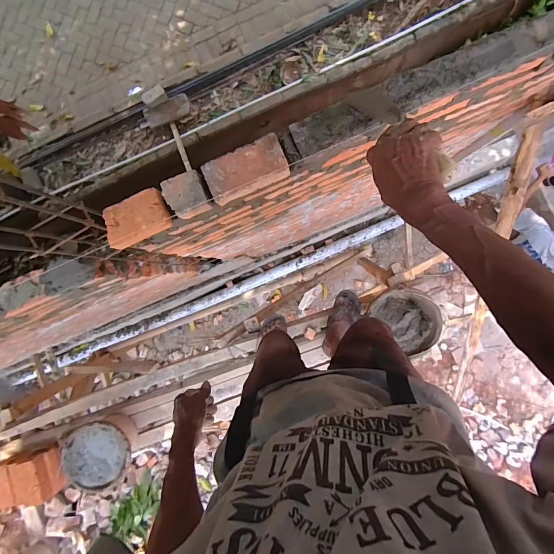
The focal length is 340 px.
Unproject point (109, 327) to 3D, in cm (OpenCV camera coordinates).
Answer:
(-128.1, 37.9, 265.3)

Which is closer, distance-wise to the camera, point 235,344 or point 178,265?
point 235,344

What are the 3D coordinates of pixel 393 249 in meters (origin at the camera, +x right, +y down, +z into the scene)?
(0.908, -0.220, 2.567)

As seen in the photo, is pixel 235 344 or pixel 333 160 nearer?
pixel 333 160

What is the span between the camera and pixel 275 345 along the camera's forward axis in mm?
815

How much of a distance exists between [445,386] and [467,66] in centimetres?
248.8

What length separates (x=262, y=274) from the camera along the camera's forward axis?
266.1cm

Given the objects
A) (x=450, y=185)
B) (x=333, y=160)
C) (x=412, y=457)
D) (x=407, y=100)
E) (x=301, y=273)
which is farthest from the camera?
(x=450, y=185)

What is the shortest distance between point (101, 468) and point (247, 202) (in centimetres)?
112.3

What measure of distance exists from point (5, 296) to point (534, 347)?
1.058 m

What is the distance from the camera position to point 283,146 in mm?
633

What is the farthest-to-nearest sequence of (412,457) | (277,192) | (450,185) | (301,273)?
1. (450,185)
2. (301,273)
3. (277,192)
4. (412,457)

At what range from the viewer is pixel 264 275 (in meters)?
2.666

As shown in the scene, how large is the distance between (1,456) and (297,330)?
4.054ft

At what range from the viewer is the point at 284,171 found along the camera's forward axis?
25.06 inches

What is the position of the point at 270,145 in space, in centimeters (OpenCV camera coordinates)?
(-1.1, -25.3, 62.3)

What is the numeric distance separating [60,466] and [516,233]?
259.4 centimetres

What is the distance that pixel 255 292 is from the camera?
215.1 cm

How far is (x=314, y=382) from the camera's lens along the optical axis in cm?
51.6

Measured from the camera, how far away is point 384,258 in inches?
103.10

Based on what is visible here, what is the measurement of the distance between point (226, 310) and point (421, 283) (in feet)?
5.972

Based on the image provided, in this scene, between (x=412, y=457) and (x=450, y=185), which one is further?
(x=450, y=185)

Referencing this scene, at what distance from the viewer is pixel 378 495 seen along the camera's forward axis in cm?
22.4
